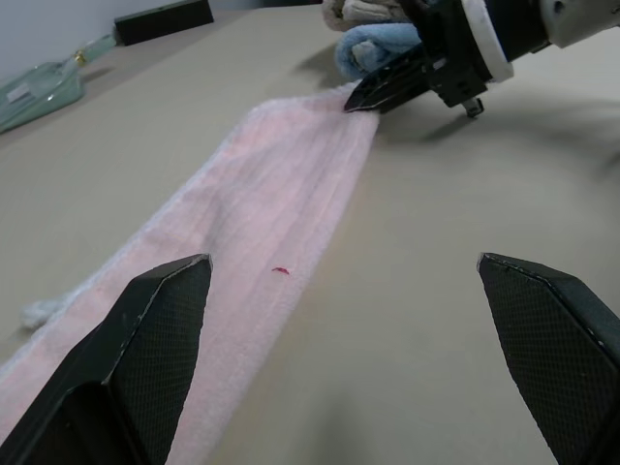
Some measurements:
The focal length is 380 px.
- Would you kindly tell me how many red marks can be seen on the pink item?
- One red mark
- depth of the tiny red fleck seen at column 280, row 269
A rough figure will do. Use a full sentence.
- The range from the camera to the tiny red fleck seen at column 280, row 269 is 19 centimetres.
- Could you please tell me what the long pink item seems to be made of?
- Soft, fluffy fabric
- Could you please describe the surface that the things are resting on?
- They are resting on a smooth, plain, beige-grey surface that looks like a tabletop.
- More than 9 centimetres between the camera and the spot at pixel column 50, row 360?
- yes
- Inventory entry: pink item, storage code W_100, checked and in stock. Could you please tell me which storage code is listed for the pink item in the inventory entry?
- The storage code listed for the pink item is W_100.
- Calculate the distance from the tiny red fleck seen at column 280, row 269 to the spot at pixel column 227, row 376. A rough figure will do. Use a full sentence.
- The straight-line distance between the tiny red fleck seen at column 280, row 269 and the spot at pixel column 227, row 376 is 6 centimetres.
